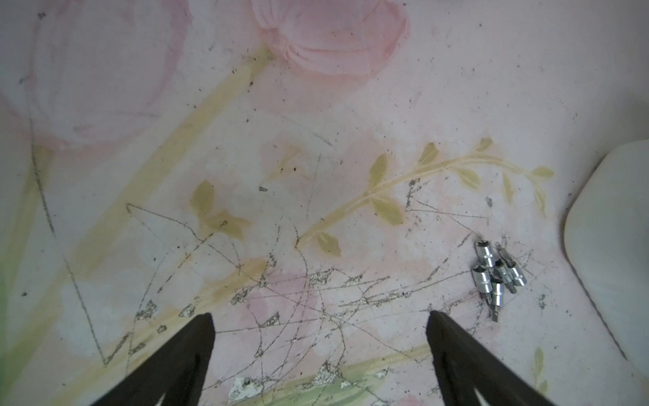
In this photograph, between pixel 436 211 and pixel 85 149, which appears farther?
pixel 436 211

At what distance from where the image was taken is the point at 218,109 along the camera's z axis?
13.2 cm

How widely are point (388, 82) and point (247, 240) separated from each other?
140 mm

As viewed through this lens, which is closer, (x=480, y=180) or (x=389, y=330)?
(x=389, y=330)

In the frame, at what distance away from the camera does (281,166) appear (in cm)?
14.3

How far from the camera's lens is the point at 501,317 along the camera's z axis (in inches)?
7.81

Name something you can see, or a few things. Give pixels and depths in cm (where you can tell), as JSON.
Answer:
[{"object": "table", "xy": [316, 105], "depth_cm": 14.8}, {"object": "white storage box", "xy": [611, 246]}]

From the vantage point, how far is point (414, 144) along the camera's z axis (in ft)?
0.56

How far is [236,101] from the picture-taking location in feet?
0.44

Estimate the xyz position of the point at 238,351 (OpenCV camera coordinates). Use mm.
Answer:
(-49, 86, 137)

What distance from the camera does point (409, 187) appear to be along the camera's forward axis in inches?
6.68

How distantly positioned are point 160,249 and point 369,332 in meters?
0.14

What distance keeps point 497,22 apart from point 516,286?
0.21 m

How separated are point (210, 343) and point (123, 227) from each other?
7.5 centimetres

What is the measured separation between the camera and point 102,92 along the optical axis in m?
0.12

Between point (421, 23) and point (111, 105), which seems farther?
point (421, 23)

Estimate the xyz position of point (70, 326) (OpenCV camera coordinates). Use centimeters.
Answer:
(-12.5, 6.0, 11.4)

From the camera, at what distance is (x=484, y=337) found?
0.19 meters
